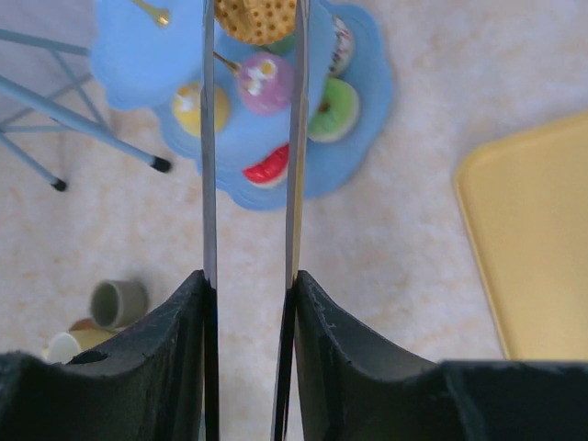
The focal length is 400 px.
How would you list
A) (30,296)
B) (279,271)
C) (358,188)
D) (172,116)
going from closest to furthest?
(172,116)
(358,188)
(279,271)
(30,296)

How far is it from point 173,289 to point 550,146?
0.450 meters

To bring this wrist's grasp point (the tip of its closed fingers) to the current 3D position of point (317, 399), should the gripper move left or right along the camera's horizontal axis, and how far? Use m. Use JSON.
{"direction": "right", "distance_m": 0.021}

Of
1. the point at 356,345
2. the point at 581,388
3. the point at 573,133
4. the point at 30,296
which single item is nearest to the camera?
the point at 581,388

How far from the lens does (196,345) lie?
0.342 feet

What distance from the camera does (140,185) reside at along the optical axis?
1.917 feet

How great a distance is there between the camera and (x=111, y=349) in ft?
0.244

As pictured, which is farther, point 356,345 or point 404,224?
point 404,224

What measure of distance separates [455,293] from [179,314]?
334 millimetres

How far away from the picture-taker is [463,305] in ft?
1.222

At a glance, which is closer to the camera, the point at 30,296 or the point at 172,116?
the point at 172,116

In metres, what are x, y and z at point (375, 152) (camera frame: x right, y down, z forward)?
(0.085, -0.072, 0.427)

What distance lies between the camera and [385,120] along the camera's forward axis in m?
0.427

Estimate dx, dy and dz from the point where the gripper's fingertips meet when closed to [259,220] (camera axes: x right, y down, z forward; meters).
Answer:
(-0.027, -0.021, 0.333)

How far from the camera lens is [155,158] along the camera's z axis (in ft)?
1.780

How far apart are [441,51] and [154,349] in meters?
0.426

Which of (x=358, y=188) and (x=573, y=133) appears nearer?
(x=573, y=133)

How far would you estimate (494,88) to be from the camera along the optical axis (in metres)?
0.384

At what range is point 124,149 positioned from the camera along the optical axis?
0.515m

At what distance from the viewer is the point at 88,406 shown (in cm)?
4.4

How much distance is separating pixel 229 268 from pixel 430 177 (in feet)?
0.835

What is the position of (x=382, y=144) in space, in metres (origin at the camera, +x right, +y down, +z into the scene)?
(0.092, -0.079, 0.425)

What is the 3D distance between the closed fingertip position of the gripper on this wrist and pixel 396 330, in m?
0.286

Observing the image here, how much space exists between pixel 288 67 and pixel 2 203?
2.381 ft

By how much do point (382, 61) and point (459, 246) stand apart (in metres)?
0.204

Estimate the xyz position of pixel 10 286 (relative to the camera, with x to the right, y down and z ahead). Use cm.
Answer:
(-54.0, 12.5, 71.0)

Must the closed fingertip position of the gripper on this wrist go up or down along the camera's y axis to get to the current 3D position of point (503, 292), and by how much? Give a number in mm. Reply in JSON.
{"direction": "down", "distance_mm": 41}
